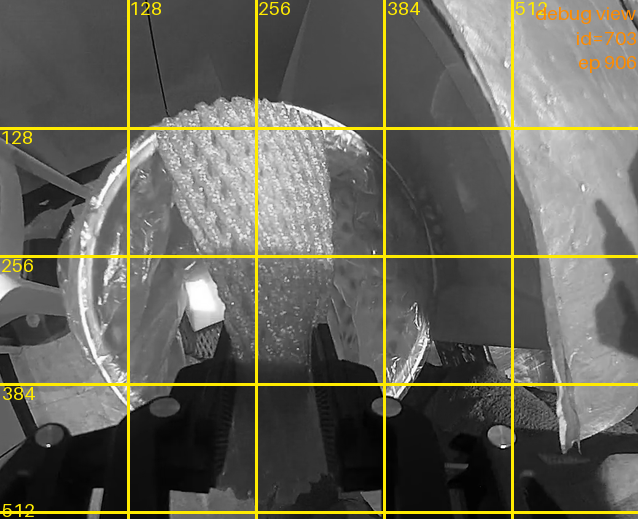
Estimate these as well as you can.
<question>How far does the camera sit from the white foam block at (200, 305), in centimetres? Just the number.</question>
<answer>41.4</answer>
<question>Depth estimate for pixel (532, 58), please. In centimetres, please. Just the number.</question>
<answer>14.6</answer>
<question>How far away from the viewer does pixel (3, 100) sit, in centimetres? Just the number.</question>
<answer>33.7</answer>
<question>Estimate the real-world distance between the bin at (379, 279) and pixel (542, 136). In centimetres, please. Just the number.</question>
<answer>20.3</answer>
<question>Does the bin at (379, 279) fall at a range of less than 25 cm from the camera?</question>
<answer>no</answer>
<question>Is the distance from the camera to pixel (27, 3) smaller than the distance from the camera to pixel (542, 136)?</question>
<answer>no</answer>
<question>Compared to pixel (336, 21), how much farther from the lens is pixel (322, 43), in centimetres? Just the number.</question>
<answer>4.8</answer>
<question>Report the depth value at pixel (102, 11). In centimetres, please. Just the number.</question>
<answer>30.7</answer>
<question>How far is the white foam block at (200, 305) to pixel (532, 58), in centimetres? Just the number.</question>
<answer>39.1</answer>
